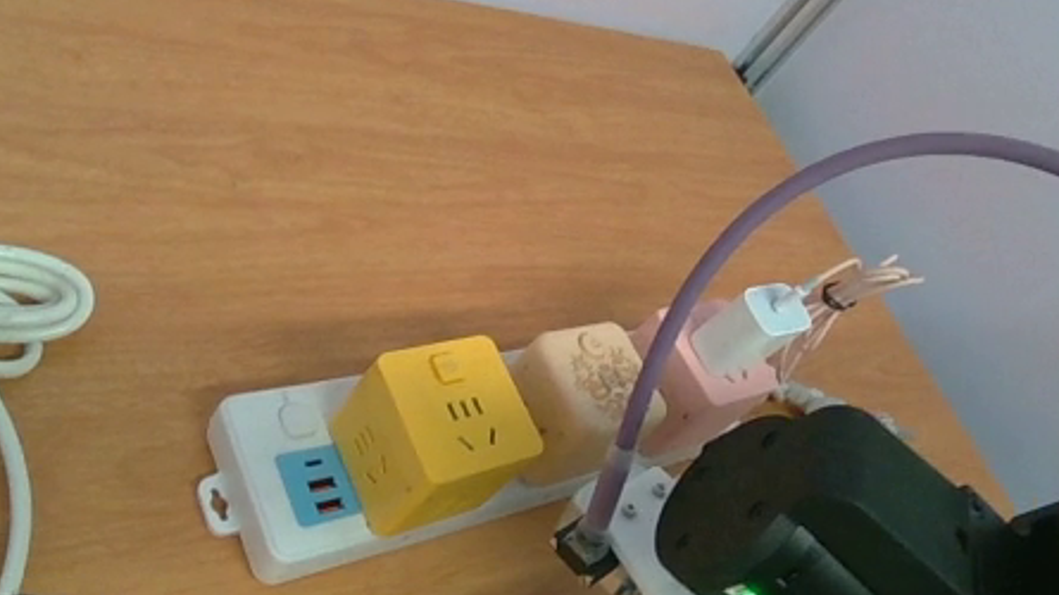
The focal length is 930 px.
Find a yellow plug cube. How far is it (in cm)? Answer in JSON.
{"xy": [431, 431], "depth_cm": 36.5}
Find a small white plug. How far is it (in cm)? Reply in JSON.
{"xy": [760, 320], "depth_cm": 44.4}
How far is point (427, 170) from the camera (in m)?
0.591
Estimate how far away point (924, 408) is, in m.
0.722
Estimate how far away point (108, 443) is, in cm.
39.0
